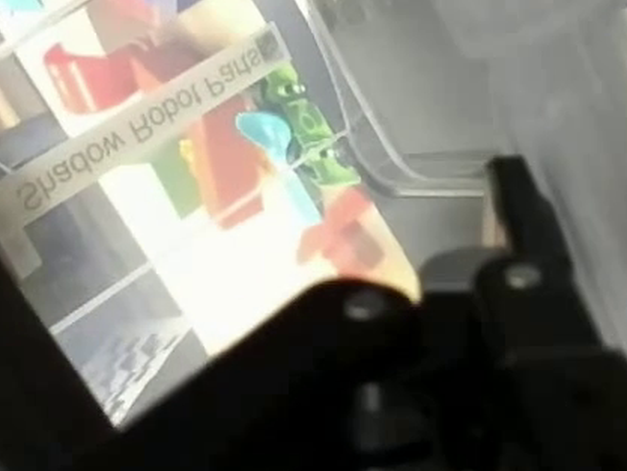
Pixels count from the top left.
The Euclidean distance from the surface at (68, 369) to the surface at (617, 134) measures 8.7 cm.
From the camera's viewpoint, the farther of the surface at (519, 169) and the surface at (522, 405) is the surface at (519, 169).
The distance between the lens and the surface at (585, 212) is 15.9 cm.
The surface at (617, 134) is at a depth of 15.8 cm.
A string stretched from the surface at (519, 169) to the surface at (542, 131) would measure 0.6 cm.
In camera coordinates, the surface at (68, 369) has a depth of 16.7 cm.
